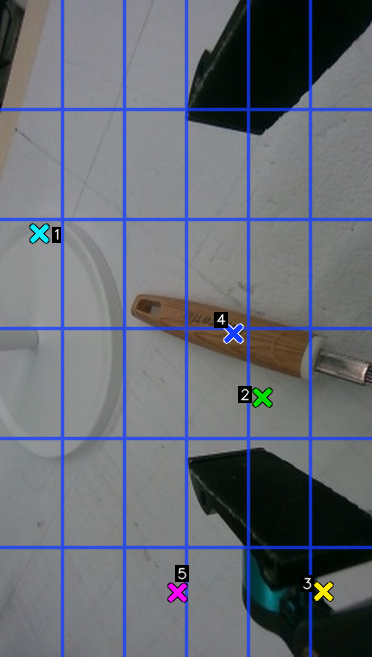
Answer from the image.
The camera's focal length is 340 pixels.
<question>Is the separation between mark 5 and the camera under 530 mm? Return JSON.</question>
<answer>{"answer": true}</answer>
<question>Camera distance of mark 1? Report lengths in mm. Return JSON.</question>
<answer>{"answer_mm": 284}</answer>
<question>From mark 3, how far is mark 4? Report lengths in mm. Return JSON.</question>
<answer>{"answer_mm": 131}</answer>
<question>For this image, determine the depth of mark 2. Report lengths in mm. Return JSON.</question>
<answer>{"answer_mm": 179}</answer>
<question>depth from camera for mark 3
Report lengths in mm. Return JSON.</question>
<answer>{"answer_mm": 161}</answer>
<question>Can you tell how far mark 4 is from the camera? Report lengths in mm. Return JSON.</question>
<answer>{"answer_mm": 165}</answer>
